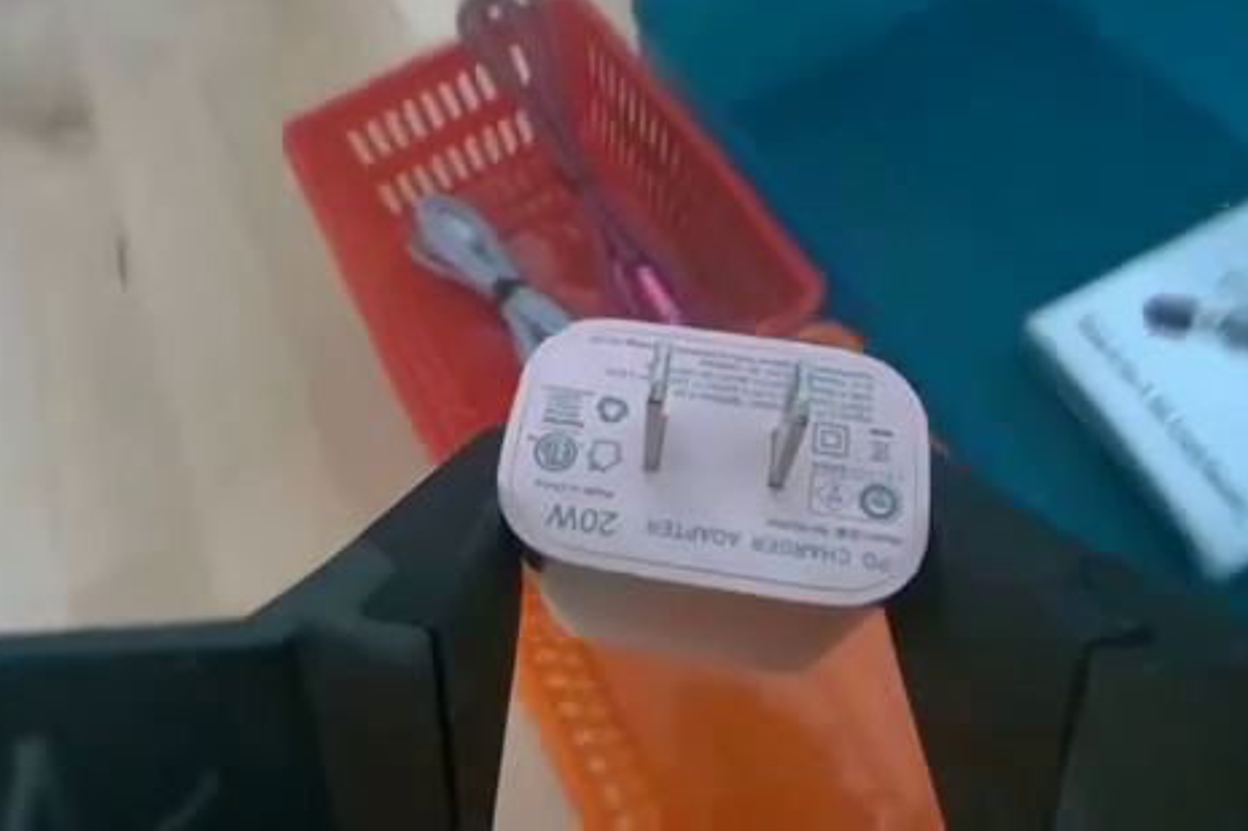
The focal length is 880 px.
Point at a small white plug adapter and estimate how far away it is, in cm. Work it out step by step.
Location: (724, 488)
Endpoints: (498, 466), (927, 526)
Apparent size = sqrt((927 - 498)^2 + (526 - 466)^2) = 433 px
Real size: about 4.2 cm
Distance from the camera = focal length * real size / apparent size = 880 * 4.2 / 433 = 8.5 cm
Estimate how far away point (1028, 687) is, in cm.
6.9
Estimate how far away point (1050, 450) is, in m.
0.264
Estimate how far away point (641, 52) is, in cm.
28.7
